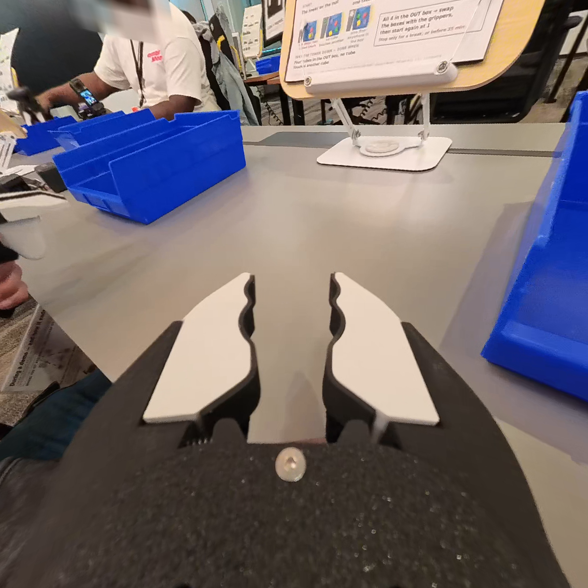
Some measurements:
How far off is the surface at (x=159, y=270) from whoever took this picture (cm)?
32.0
At what distance from the camera does the surface at (x=453, y=424) appear (cm)?
6.0
The surface at (x=128, y=361) is how far from the surface at (x=453, y=424) (cm)?
25.3
